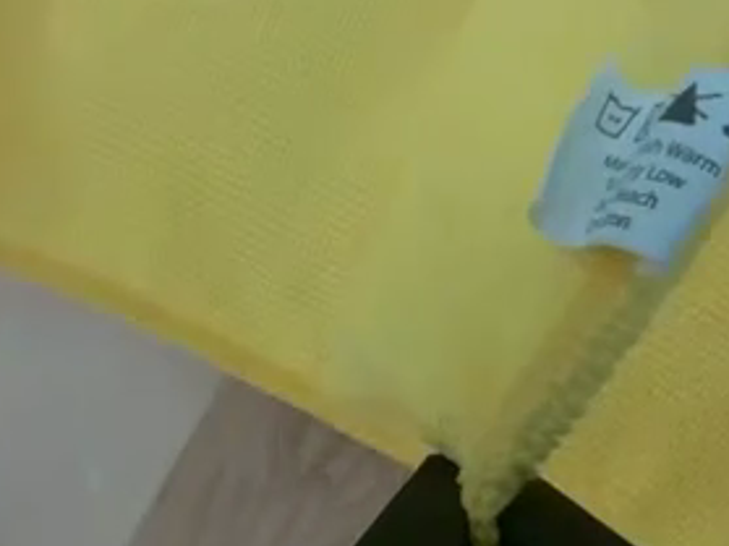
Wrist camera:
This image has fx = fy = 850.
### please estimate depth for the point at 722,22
The camera is 0.140 metres from the point at 722,22.

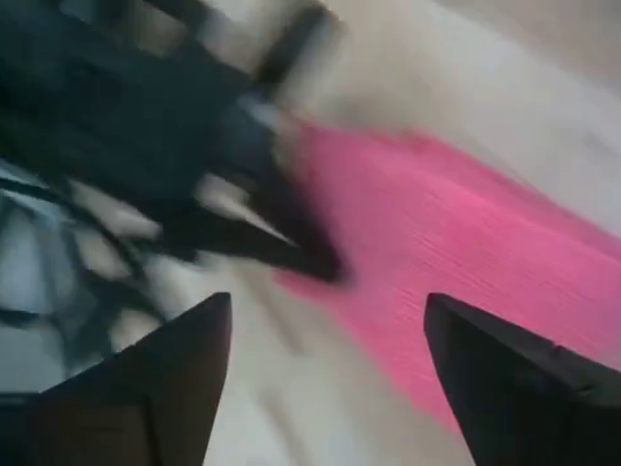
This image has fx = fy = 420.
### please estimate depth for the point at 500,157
The camera is 0.174 metres from the point at 500,157.

